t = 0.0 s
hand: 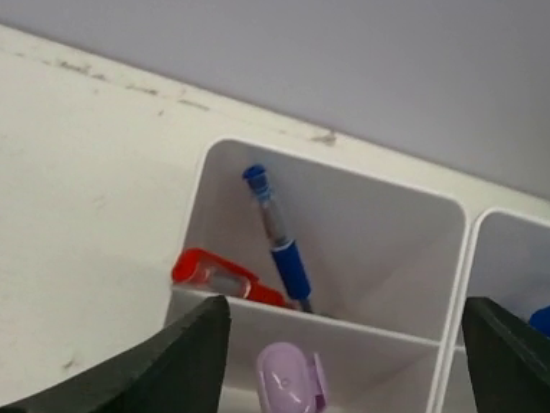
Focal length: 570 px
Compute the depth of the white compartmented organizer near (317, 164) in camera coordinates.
193 mm

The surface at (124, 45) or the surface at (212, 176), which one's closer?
the surface at (212, 176)

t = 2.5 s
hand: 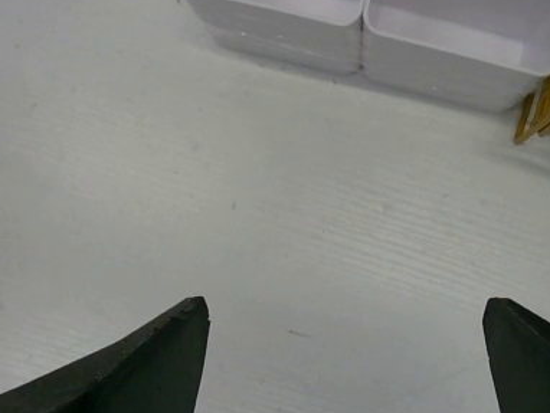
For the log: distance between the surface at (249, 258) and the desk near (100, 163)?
105 mm

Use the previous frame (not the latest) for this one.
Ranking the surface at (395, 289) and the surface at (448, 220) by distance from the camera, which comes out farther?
the surface at (395, 289)

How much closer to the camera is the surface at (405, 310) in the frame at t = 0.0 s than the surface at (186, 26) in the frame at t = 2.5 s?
127 mm

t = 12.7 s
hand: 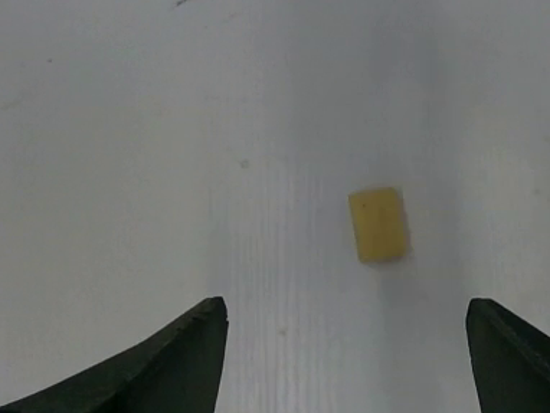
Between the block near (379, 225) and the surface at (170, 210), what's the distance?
108 mm

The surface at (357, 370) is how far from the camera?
261 mm

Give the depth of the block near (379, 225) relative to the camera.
256 mm

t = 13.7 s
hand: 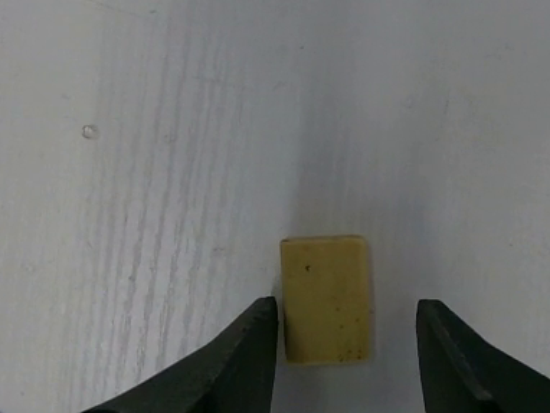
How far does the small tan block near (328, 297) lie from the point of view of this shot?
142 mm

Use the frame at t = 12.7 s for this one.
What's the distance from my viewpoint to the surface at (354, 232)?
259 mm

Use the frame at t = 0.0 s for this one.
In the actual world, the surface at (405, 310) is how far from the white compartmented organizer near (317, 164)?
74 mm

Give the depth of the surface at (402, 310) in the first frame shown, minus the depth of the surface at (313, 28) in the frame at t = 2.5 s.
-48 mm

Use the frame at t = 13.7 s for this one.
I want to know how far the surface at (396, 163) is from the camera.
151 mm

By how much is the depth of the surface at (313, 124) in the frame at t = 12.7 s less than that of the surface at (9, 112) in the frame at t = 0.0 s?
48 mm

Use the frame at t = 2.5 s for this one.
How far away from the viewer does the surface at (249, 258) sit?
328 mm

